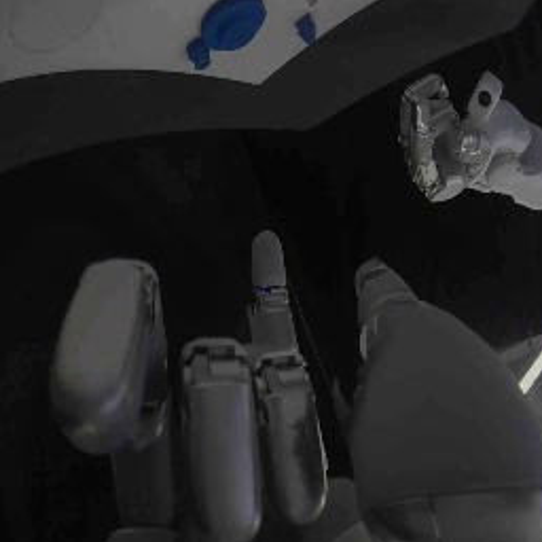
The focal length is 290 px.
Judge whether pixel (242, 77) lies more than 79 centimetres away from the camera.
No.
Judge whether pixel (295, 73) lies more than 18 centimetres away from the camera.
Yes.
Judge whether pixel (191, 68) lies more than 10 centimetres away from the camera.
Yes.
